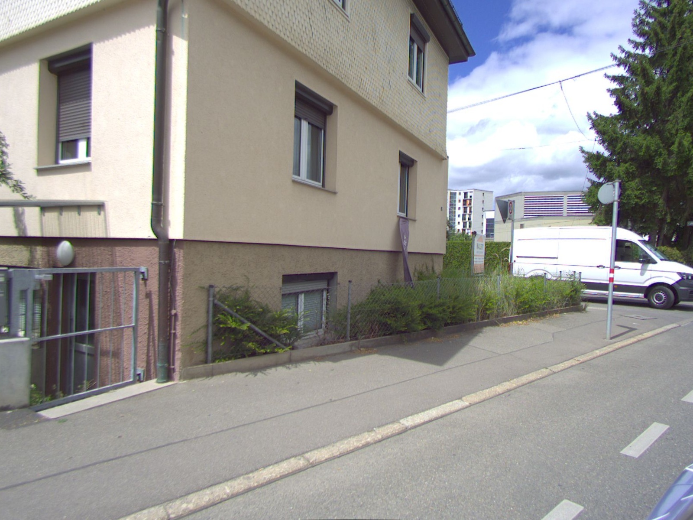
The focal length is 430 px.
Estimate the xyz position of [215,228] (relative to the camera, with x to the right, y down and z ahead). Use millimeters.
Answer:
(-1457, -335, 4801)

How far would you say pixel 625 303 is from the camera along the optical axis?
13565 mm

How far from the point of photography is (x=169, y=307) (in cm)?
454

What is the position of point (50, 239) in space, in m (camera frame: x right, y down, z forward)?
(-3.90, -0.26, 5.72)

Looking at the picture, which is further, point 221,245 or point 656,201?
point 656,201

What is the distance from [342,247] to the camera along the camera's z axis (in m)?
7.36

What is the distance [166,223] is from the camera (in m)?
4.55

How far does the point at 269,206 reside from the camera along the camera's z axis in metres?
5.58

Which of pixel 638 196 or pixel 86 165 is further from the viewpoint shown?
pixel 638 196

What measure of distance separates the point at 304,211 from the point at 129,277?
2.48 m

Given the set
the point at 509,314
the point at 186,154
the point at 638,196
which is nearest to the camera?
the point at 186,154

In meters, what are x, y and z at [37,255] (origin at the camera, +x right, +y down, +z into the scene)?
(-4.18, -0.05, 5.89)

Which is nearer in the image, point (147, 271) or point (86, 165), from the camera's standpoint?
point (147, 271)

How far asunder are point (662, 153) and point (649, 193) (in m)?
1.95

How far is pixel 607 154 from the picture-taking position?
22.9 m

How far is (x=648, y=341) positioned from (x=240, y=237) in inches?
294

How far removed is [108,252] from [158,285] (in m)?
1.02

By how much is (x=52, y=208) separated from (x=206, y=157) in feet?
8.24

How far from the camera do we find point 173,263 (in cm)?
453

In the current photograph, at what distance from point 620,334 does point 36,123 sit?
33.0 ft

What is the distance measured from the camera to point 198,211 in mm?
4590

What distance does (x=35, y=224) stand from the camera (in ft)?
19.0

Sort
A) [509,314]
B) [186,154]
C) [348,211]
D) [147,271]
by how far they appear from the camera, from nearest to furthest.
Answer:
[186,154], [147,271], [348,211], [509,314]
